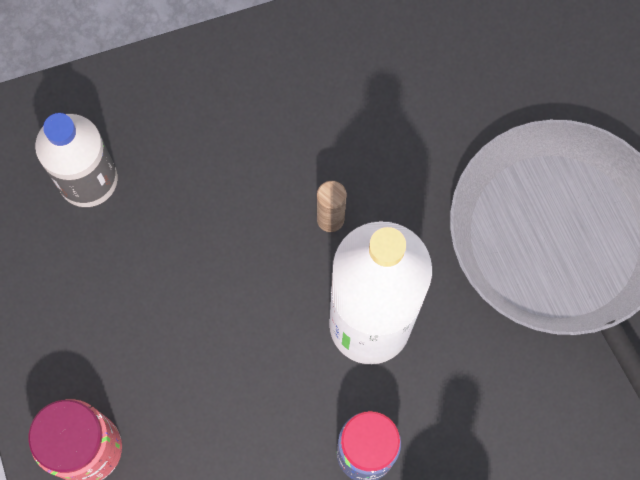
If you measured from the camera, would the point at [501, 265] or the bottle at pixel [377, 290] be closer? Between the point at [501, 265] and the bottle at pixel [377, 290], the lens is nearest to the bottle at pixel [377, 290].
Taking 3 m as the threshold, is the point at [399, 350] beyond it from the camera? no
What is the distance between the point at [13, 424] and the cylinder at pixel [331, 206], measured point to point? The distance of the point at [13, 424] from the cylinder at pixel [331, 206] is about 0.41 m.
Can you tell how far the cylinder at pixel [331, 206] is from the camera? The scene depth at the cylinder at pixel [331, 206] is 1.20 m.
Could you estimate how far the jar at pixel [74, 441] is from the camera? The distance between the lens and the jar at pixel [74, 441] is 1.10 m.
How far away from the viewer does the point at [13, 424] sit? The point at [13, 424] has a depth from the camera of 1.22 m.
